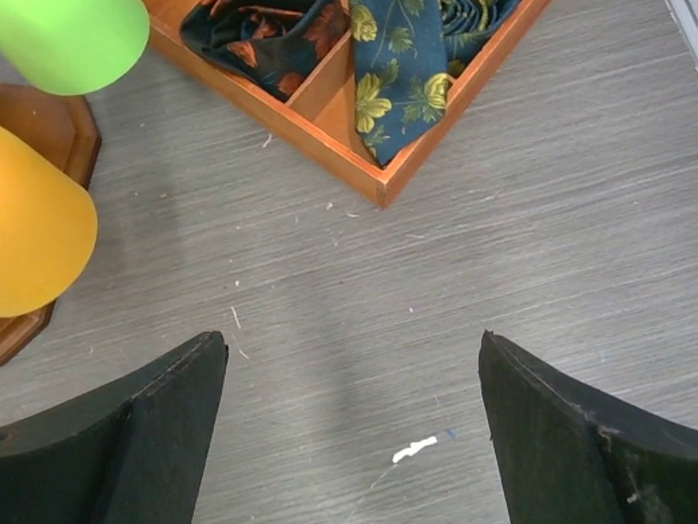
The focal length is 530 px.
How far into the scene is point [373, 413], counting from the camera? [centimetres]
34.4
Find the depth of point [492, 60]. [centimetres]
37.4
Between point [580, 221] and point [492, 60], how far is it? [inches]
5.1
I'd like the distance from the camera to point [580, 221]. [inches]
14.5
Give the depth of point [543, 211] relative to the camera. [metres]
0.372
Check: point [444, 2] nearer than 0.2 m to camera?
Nope
